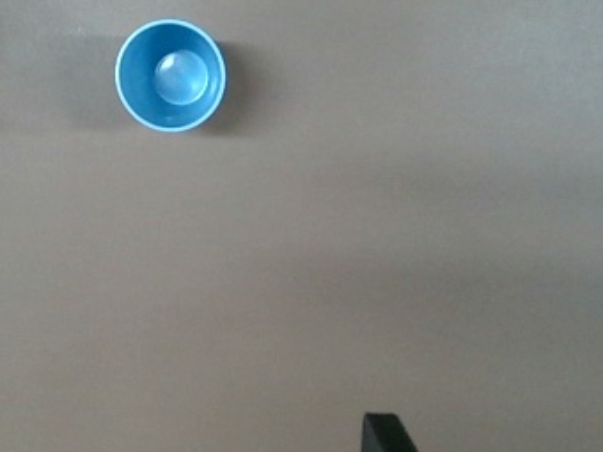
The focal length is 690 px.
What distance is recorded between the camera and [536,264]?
64.1cm

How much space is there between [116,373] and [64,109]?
0.25 metres

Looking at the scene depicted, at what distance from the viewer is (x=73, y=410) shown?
2.063ft

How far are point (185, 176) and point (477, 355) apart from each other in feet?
1.02

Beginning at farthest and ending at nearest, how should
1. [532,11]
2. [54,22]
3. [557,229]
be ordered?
[557,229] → [532,11] → [54,22]

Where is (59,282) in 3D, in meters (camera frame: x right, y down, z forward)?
(-0.219, 0.052, 0.602)

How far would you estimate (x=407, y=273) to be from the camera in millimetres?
631

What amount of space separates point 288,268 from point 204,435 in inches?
7.02

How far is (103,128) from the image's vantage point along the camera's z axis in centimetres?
57.7

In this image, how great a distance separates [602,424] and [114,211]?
485mm

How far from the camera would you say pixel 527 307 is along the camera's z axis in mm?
649

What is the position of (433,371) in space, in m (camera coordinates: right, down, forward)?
(0.117, 0.131, 0.653)

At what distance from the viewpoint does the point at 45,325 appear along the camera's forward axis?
23.97 inches

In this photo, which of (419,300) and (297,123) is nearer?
(297,123)

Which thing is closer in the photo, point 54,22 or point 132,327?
point 54,22

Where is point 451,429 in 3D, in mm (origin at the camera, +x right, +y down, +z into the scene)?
(135, 187, 667)

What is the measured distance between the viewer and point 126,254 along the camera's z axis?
0.60 metres

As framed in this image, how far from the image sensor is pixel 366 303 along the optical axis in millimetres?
634

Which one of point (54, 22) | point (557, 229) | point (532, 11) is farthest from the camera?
point (557, 229)

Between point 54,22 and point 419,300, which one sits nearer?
point 54,22

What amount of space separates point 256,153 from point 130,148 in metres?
0.11

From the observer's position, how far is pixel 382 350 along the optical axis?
644 millimetres

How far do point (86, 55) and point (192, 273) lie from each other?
21.3cm
